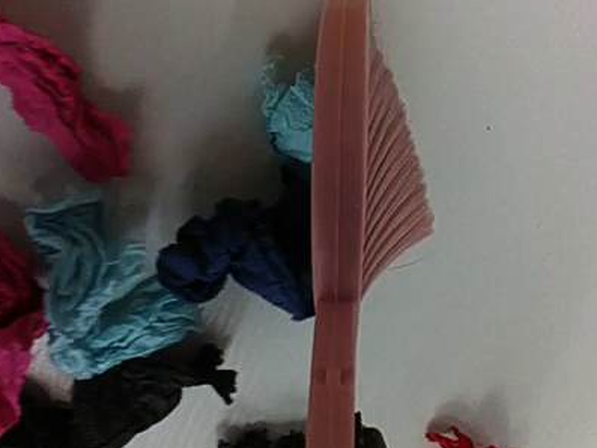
The distance from the camera to pixel (x=29, y=209) is 0.141 m.
In this image, the depth of pixel (x=224, y=226) is roughly 0.162 m.
The estimated depth of pixel (x=402, y=310) from the camera is 0.223 m.
distance from pixel (x=197, y=221) to pixel (x=498, y=188) is roughly 0.140 m
In the comparison between pixel (x=290, y=30) and pixel (x=498, y=188), the closer to the camera is pixel (x=290, y=30).
